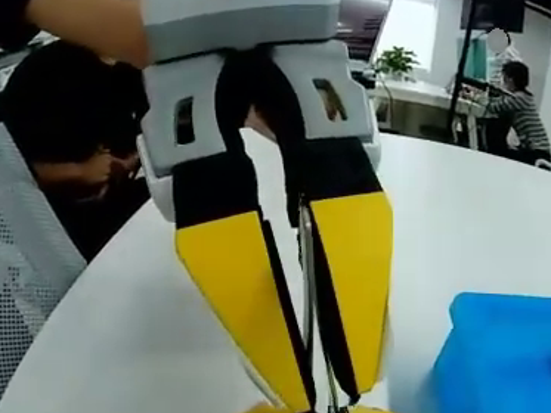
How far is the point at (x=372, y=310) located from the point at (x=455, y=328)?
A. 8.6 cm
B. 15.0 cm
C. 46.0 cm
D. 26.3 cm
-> A
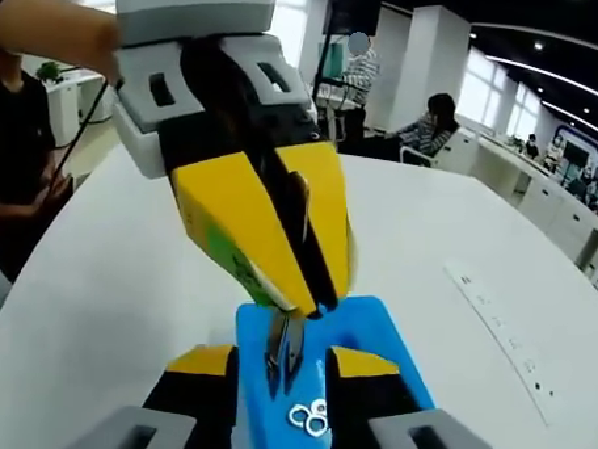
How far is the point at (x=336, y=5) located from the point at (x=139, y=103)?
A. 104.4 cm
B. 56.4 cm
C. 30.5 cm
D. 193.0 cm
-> D
